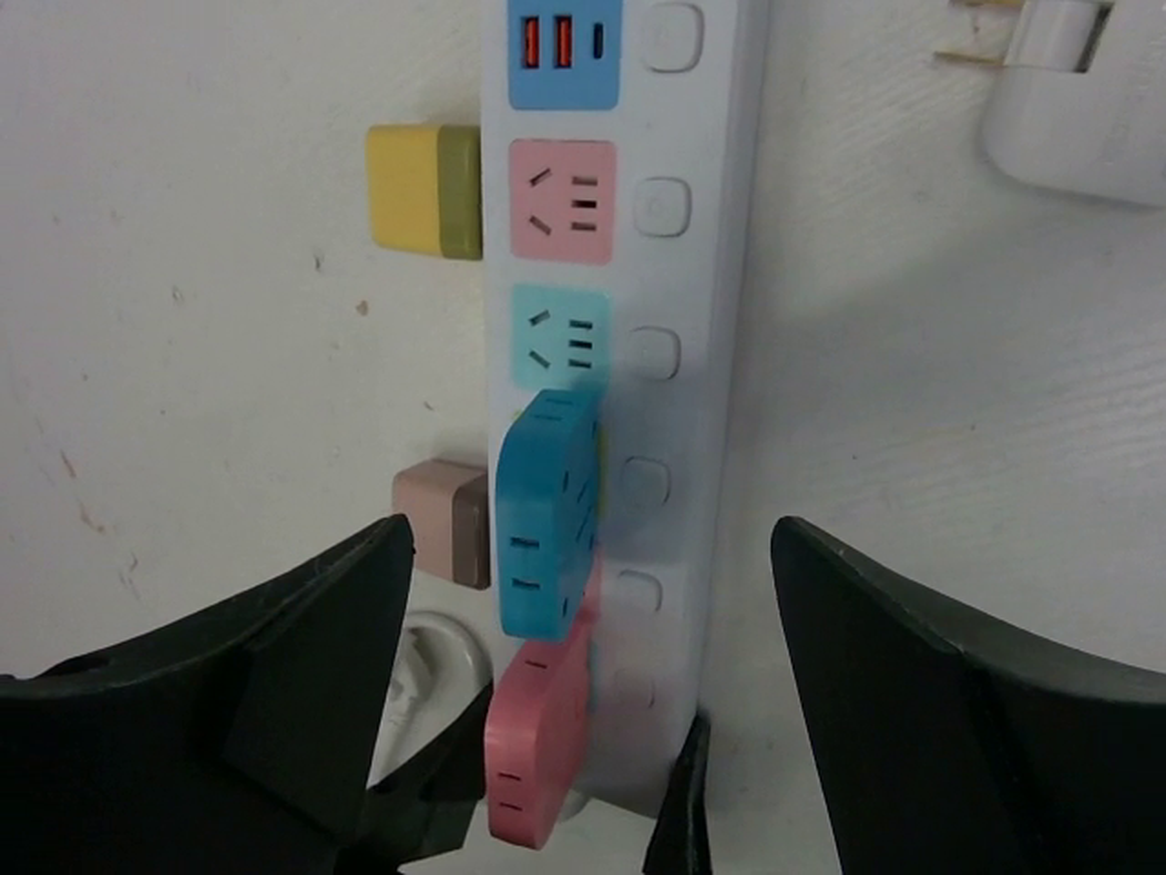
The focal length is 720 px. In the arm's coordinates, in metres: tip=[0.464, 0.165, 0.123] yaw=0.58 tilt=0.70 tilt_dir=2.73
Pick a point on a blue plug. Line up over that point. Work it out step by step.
Blue plug: at (549, 502)
Spot straight below the gripper: (703, 435)
Error right in the picture ≈ -0.025 m
Error up in the picture ≈ -0.007 m
Picture right, in the arm's axes = (cos(yaw), sin(yaw)) = (cos(0.58), sin(0.58)) = (0.836, 0.548)
Picture up, in the arm's axes = (-sin(yaw), cos(yaw)) = (-0.548, 0.836)
Move = error right * picture right + error up * picture up = -0.025 * (0.836, 0.548) + (-0.007) * (-0.548, 0.836) = (-0.017, -0.020) m
Goal = tip + move = (0.464, 0.165) + (-0.017, -0.020) = (0.447, 0.145) m
Length of the move = sqrt((-0.017)^2 + (-0.020)^2) = 0.026 m
Lined up before moving (within 0.02 m)? 0.026 >= 0.02, so no
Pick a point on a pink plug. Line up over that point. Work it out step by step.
Pink plug: at (538, 739)
Spot straight below the gripper: (703, 435)
Error right in the picture ≈ -0.033 m
Error up in the picture ≈ -0.086 m
Picture right, in the arm's axes = (cos(yaw), sin(yaw)) = (cos(0.58), sin(0.58)) = (0.836, 0.548)
Picture up, in the arm's axes = (-sin(yaw), cos(yaw)) = (-0.548, 0.836)
Move = error right * picture right + error up * picture up = -0.033 * (0.836, 0.548) + (-0.086) * (-0.548, 0.836) = (0.020, -0.090) m
Goal = tip + move = (0.464, 0.165) + (0.020, -0.090) = (0.484, 0.075) m
Length of the move = sqrt(0.020^2 + (-0.090)^2) = 0.092 m
Lined up before moving (within 0.02 m)? 0.092 >= 0.02, so no
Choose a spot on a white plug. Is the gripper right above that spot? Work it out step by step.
White plug: at (1075, 93)
Spot straight below the gripper: (703, 435)
Error right in the picture ≈ 0.085 m
Error up in the picture ≈ 0.093 m
Picture right, in the arm's axes = (cos(yaw), sin(yaw)) = (cos(0.58), sin(0.58)) = (0.836, 0.548)
Picture up, in the arm's axes = (-sin(yaw), cos(yaw)) = (-0.548, 0.836)
Move = error right * picture right + error up * picture up = 0.085 * (0.836, 0.548) + 0.093 * (-0.548, 0.836) = (0.020, 0.124) m
Goal = tip + move = (0.464, 0.165) + (0.020, 0.124) = (0.484, 0.289) m
Length of the move = sqrt(0.020^2 + 0.124^2) = 0.126 m
Lined up (within 0.02 m)? 0.126 >= 0.02, so no
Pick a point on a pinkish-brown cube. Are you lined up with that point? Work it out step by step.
Pinkish-brown cube: at (441, 520)
Spot straight below the gripper: (703, 435)
Error right in the picture ≈ -0.104 m
Error up in the picture ≈ -0.050 m
Picture right, in the arm's axes = (cos(yaw), sin(yaw)) = (cos(0.58), sin(0.58)) = (0.836, 0.548)
Picture up, in the arm's axes = (-sin(yaw), cos(yaw)) = (-0.548, 0.836)
Move = error right * picture right + error up * picture up = -0.104 * (0.836, 0.548) + (-0.050) * (-0.548, 0.836) = (-0.060, -0.099) m
Goal = tip + move = (0.464, 0.165) + (-0.060, -0.099) = (0.404, 0.066) m
Length of the move = sqrt((-0.060)^2 + (-0.099)^2) = 0.116 m
Lined up (within 0.02 m)? 0.116 >= 0.02, so no
